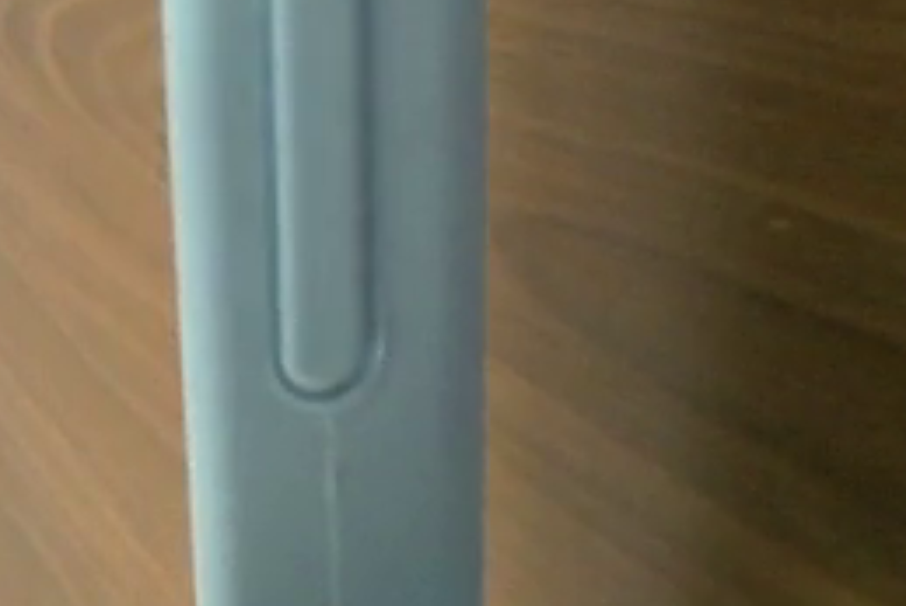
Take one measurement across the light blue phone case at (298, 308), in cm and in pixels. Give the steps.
Physical span ~ 1.1 cm
Opposite edges: (183, 308), (480, 308)
Apparent span = 480 - 183 = 297 px
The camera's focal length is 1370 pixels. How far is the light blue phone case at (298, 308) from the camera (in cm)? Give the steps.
Depth = focal length * physical span / apparent span = 1370 * 1.1 / 297 = 5.1 cm
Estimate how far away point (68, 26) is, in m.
0.264
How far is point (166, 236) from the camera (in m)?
0.232
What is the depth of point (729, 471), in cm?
11.8
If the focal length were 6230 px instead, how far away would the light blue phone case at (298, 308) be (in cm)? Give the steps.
Depth = focal length * physical span / apparent span = 6230 * 1.1 / 297 = 23.1 cm
